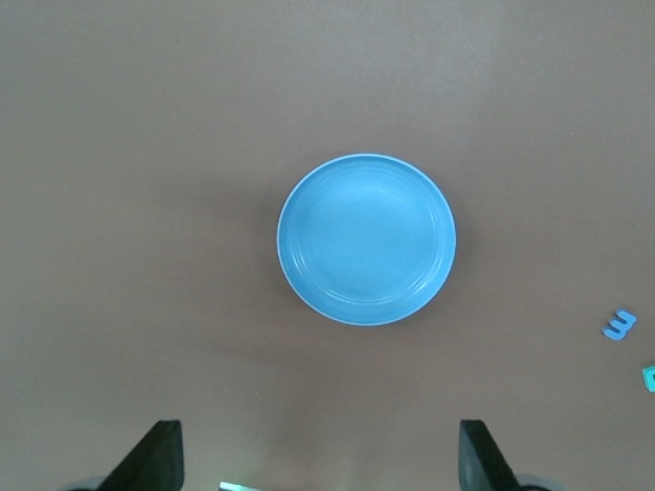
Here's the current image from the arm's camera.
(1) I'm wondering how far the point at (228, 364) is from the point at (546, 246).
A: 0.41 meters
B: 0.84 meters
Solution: A: 0.41 meters
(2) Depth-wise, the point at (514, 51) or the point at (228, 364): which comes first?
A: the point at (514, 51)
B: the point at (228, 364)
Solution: A: the point at (514, 51)
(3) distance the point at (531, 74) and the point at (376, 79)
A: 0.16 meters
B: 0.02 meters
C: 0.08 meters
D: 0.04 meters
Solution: A: 0.16 meters
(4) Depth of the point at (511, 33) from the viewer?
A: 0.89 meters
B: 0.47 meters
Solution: B: 0.47 meters
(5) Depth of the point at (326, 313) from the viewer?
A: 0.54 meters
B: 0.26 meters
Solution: A: 0.54 meters
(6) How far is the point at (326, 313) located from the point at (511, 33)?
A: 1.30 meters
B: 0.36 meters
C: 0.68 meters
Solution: B: 0.36 meters
